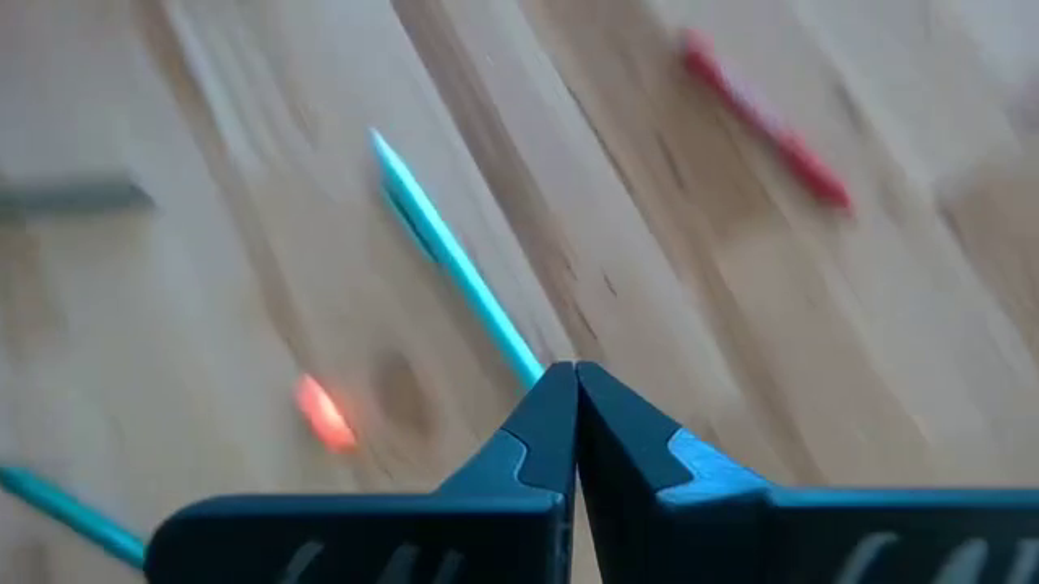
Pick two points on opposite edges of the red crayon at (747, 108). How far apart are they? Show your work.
Real size ≈ 8.1 cm
Edges: (684, 41), (840, 206)
Size in the image = √((840 - 684)² + (206 - 41)²) = 227 px
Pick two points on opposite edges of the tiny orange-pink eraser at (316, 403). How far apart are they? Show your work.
Real size ≈ 3.1 cm
Edges: (300, 377), (345, 448)
Size in the image = √((345 - 300)² + (448 - 377)²) = 84 px
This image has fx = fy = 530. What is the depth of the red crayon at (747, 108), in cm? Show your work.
Depth = focal length × real size / size in the image = 530 × 8.1 / 227 = 18.9 cm
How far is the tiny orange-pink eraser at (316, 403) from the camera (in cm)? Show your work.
Depth = focal length × real size / size in the image = 530 × 3.1 / 84 = 19.6 cm
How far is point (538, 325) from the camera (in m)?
0.187
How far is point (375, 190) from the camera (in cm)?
20.0
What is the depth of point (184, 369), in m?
0.201
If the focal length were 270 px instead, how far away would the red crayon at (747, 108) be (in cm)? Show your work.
Depth = focal length × real size / size in the image = 270 × 8.1 / 227 = 9.6 cm
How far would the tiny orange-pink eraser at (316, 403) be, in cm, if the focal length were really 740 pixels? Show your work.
Depth = focal length × real size / size in the image = 740 × 3.1 / 84 = 27.3 cm
